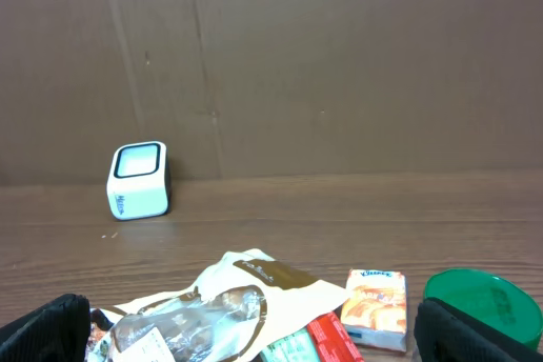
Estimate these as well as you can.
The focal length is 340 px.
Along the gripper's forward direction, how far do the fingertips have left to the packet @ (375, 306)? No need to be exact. I'd say 155 mm.
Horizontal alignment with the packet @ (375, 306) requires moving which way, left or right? From what I can see, right.
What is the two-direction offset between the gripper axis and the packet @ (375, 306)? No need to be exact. It's 104 mm right and 145 mm down.
